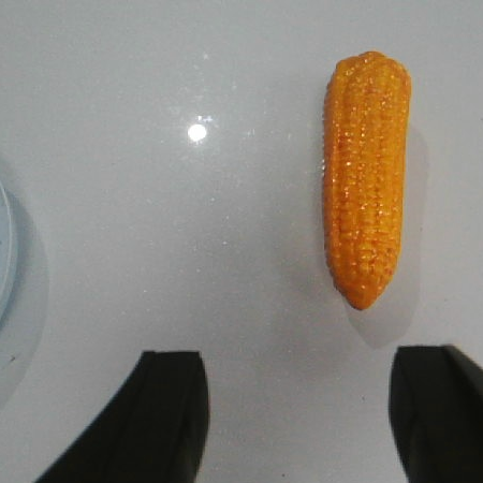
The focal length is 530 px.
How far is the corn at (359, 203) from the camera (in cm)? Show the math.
Real size ≈ 13.1 cm
Edges: (353, 306), (370, 52)
Size in pixels = sqrt((370 - 353)^2 + (306 - 52)^2) = 255 px
Depth = focal length * real size / size in pixels = 530 * 13.1 / 255 = 27.2 cm
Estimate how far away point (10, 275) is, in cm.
29.3
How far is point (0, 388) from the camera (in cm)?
28.2
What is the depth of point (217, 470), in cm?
26.1
